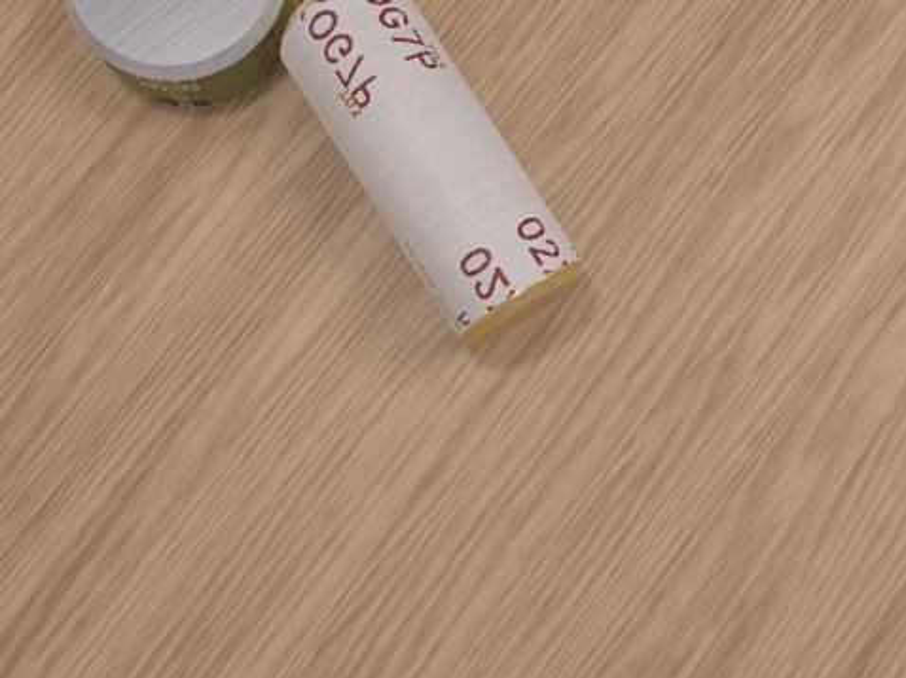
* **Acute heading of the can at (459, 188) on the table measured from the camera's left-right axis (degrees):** 58
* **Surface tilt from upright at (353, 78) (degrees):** 67
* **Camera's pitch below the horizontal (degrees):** 83
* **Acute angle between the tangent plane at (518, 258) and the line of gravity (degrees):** 82
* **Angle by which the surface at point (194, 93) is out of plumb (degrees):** 0
